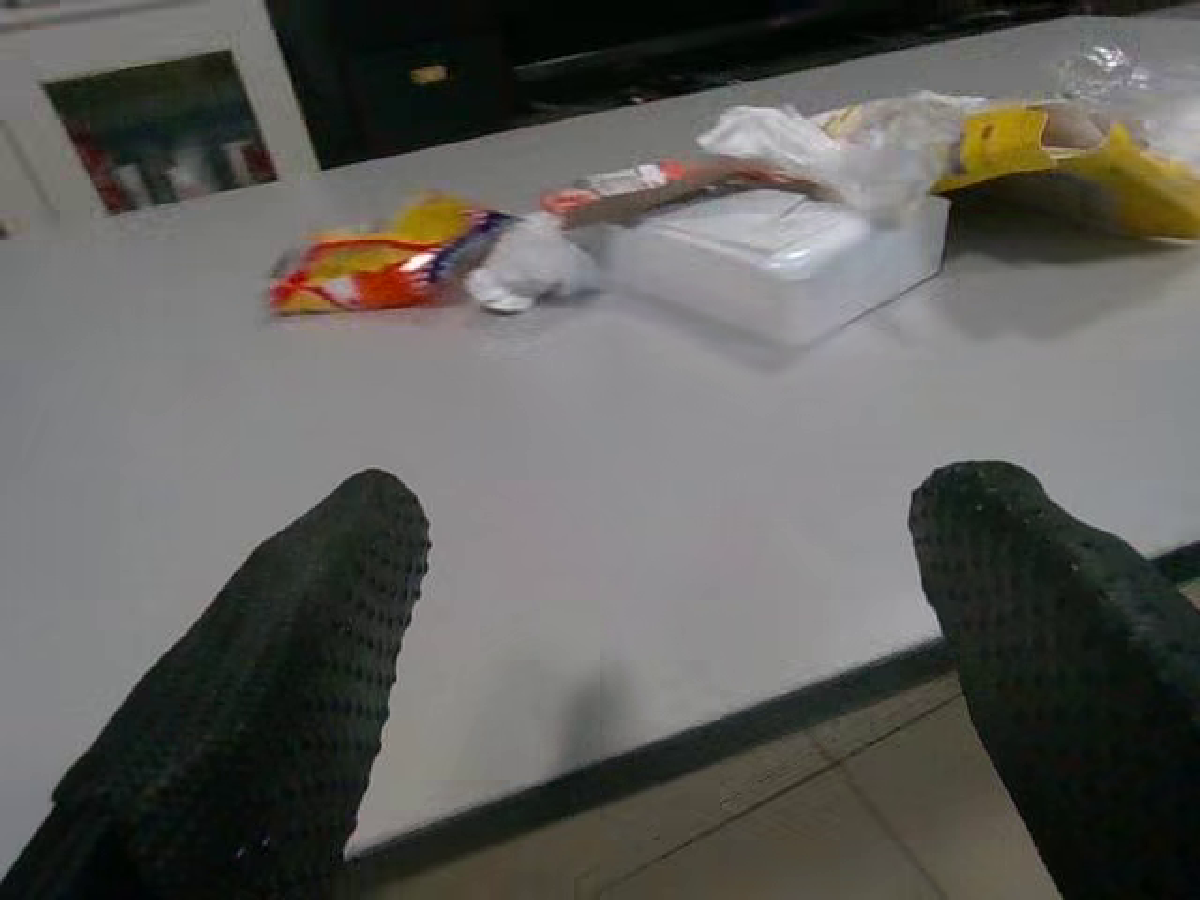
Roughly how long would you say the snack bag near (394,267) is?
About 0.14 metres

